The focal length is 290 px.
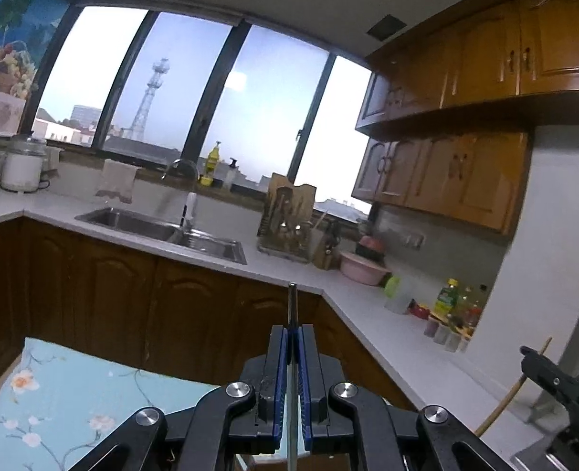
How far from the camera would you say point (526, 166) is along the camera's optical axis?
71.8 centimetres

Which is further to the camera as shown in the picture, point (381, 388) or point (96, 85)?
point (96, 85)

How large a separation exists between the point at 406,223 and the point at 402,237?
0.312ft

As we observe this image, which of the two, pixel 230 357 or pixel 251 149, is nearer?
pixel 230 357

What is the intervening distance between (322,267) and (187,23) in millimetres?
1873

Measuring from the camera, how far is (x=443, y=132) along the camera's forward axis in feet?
3.733

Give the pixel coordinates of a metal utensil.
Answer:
[292,422]

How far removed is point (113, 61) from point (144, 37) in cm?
26.0

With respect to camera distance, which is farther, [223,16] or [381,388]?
[223,16]

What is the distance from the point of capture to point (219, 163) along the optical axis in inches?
65.80

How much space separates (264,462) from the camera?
8.39 inches

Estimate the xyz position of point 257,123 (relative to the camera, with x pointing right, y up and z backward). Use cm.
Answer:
(-20.1, 72.8, -180.3)

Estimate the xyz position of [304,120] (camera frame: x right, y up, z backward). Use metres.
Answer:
(0.101, 0.770, -1.869)

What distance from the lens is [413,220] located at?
65.20 inches

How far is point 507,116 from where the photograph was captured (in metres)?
0.770

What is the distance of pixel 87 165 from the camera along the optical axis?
143.5 centimetres

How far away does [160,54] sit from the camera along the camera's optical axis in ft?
5.111

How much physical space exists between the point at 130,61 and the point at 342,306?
1952mm
